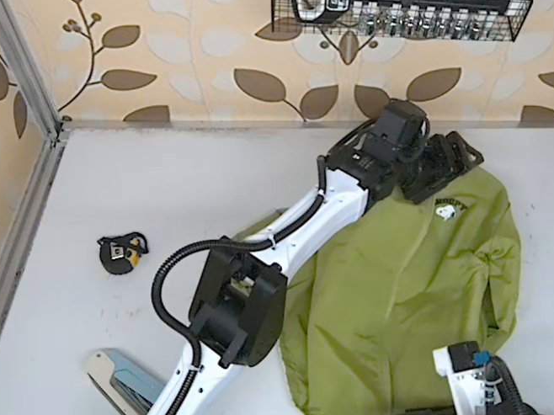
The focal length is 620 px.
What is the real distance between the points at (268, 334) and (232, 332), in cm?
4.5
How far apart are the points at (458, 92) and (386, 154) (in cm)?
43.6
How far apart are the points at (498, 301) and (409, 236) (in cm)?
16.0
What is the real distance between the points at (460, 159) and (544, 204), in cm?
30.1
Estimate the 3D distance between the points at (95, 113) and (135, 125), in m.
0.085
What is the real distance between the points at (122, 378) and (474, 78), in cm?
81.5
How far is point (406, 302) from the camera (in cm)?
96.5
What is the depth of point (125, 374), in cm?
87.7
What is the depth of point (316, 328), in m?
0.896
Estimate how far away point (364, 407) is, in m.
0.841
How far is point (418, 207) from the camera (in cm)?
97.7
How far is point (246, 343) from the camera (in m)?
0.667
